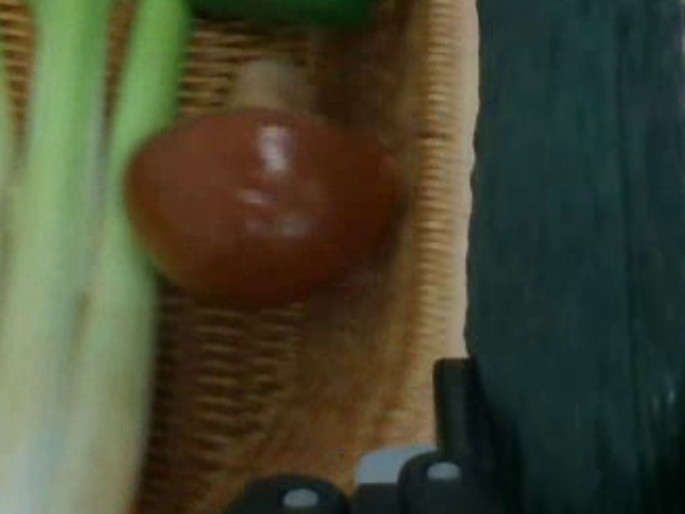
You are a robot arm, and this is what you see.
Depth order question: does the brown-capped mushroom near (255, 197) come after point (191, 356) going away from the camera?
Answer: No
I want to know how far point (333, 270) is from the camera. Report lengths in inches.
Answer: Depth: 13.9 in.
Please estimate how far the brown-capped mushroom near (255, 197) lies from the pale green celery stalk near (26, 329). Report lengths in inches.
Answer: Somewhere around 3.2 in.
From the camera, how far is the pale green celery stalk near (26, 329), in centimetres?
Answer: Looks like 36.5 cm.
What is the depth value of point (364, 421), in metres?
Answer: The camera is 0.352 m from point (364, 421).
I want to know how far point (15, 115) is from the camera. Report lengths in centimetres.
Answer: The camera is 40.6 cm from point (15, 115).
